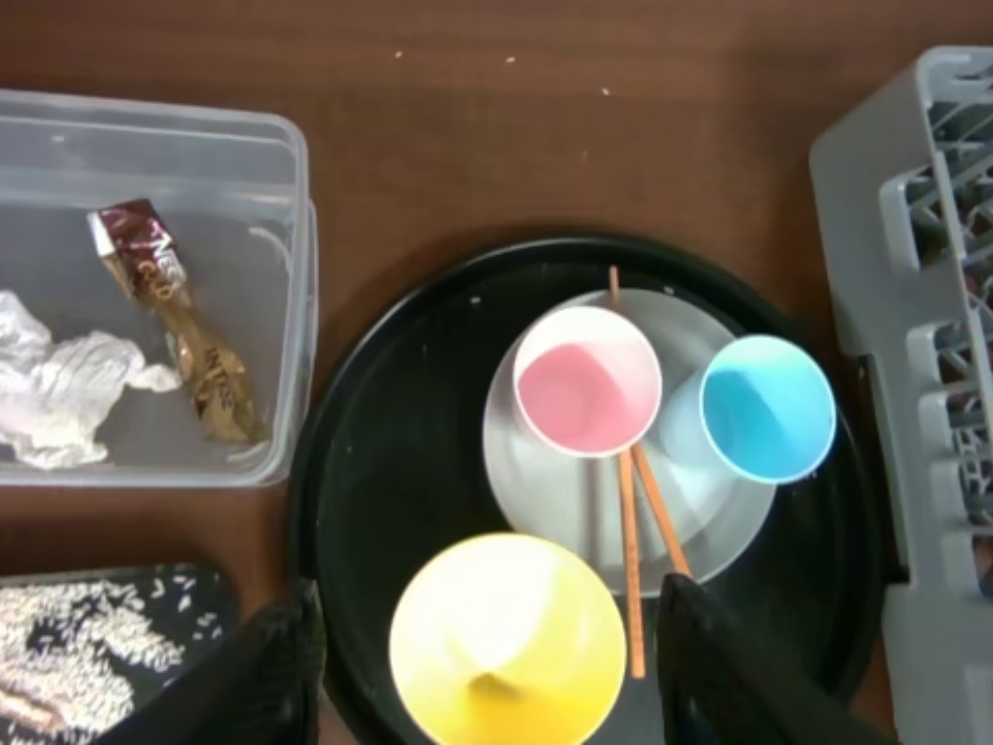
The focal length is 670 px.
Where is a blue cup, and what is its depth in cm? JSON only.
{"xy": [749, 410], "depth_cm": 39.9}
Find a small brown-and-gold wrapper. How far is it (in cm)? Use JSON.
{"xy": [133, 239], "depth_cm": 37.8}
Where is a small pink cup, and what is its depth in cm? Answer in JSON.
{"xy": [584, 363], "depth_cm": 36.4}
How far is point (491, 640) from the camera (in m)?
0.39
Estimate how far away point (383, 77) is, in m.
0.47
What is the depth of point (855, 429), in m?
0.43
